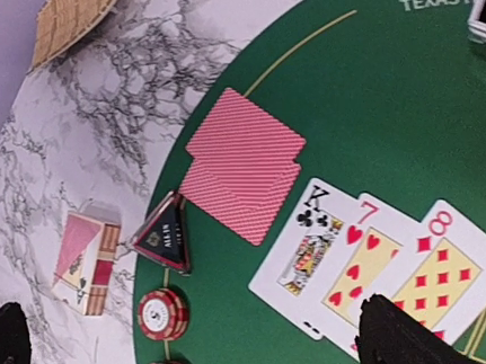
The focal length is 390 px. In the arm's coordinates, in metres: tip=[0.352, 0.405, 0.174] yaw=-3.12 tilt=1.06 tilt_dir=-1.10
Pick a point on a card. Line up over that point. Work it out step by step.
Card: at (450, 273)
Where the gripper would land: (353, 304)
Offset right in the picture ≈ 0.060 m
Offset up in the picture ≈ 0.009 m
Picture right, in the arm's axes = (cos(yaw), sin(yaw)) = (cos(-3.12), sin(-3.12)) = (-1.000, -0.022)
Picture up, in the arm's axes = (-sin(yaw), cos(yaw)) = (0.022, -1.000)
Move = offset right · picture right + offset up · picture up = 0.060 · (-1.000, -0.022) + 0.009 · (0.022, -1.000) = (-0.060, -0.010) m
New position = tip + move = (0.352, 0.405) + (-0.060, -0.010) = (0.292, 0.395) m
Distance to move = √((-0.060)² + (-0.010)²) = 0.061 m
Lined up to begin with (within 0.02 m)? 0.061 ≥ 0.02, so no
